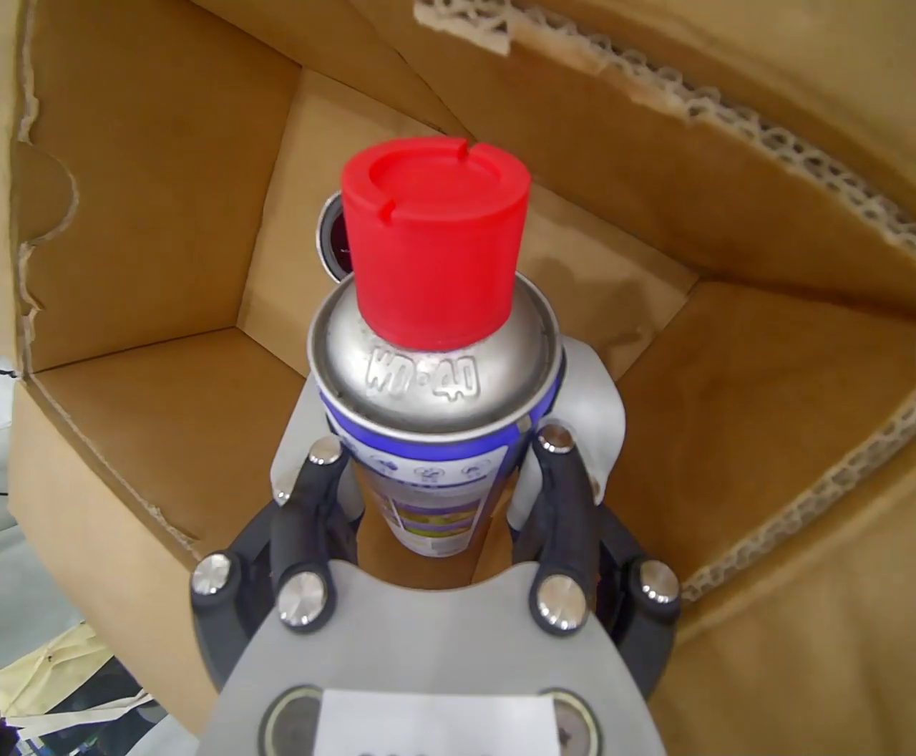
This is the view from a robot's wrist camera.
Compared with the right side of the image, does the left side show more or less of the box at pixel (720, 227)?
=> less
Which border of the frame, right or left, lies nearest the box at pixel (720, 227)?
=> right
